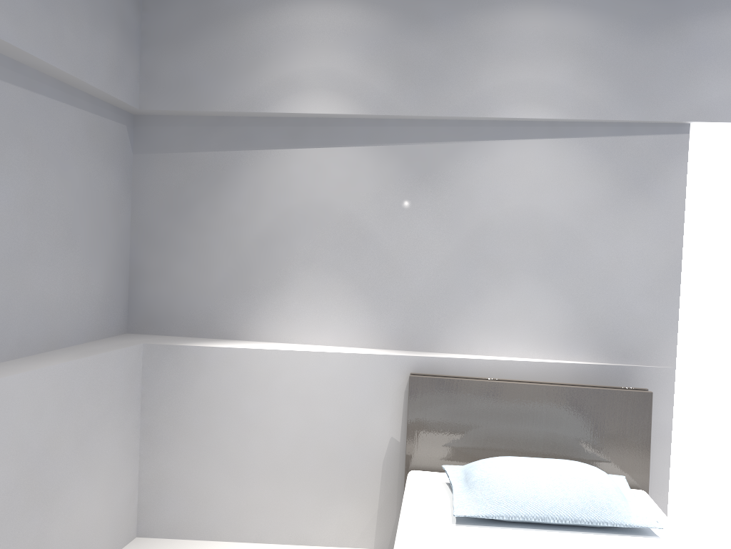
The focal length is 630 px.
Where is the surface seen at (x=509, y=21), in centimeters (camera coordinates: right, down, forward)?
(65, -114, 287)

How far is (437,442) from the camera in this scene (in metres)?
2.78

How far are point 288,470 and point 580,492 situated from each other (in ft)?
4.26

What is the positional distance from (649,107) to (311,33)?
1.57m

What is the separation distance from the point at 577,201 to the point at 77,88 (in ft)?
7.39

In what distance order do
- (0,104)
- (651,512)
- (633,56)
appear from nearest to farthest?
(0,104), (651,512), (633,56)

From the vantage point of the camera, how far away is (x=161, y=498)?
292cm

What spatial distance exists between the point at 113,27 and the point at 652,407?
2.94m

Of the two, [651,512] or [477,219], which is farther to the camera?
[477,219]

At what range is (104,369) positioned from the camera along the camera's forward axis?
8.58 ft

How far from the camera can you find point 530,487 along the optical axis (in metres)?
2.27

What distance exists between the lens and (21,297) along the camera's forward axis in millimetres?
2398

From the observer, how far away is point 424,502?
240 cm

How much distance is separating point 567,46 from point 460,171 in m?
0.72

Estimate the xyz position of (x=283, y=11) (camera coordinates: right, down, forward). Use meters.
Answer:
(-0.38, -1.23, 2.97)

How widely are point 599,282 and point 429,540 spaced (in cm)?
146

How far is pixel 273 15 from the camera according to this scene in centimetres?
297

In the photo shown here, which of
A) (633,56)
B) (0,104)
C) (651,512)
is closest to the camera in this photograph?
(0,104)

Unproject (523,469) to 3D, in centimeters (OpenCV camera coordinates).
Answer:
(59, 73, 236)

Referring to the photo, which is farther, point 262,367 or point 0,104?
point 262,367

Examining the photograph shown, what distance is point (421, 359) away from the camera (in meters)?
2.89

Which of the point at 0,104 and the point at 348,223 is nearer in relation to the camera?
the point at 0,104

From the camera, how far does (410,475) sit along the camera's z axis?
269 centimetres
